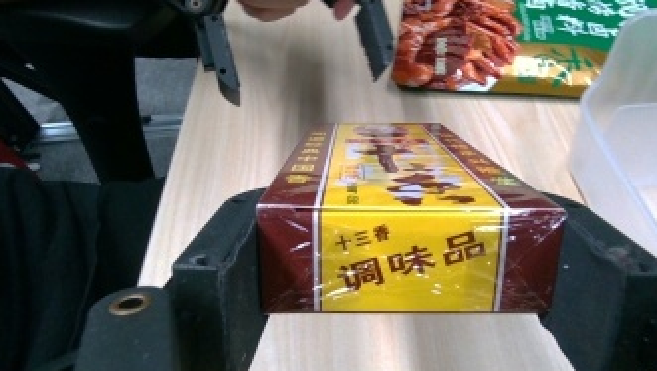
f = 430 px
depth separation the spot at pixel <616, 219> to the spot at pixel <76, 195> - 16.2 cm
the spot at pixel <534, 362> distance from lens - 19.3 cm
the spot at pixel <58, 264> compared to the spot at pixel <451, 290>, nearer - The spot at pixel <451, 290>
